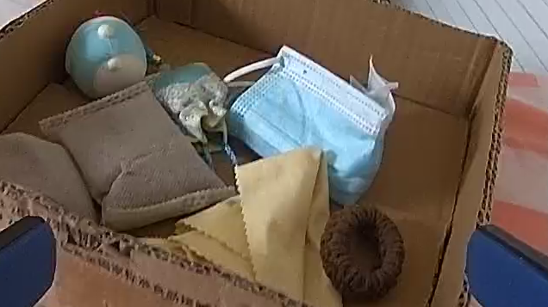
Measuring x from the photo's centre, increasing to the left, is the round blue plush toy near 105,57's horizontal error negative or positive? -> Positive.
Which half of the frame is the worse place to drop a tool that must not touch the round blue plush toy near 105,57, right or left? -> Left.
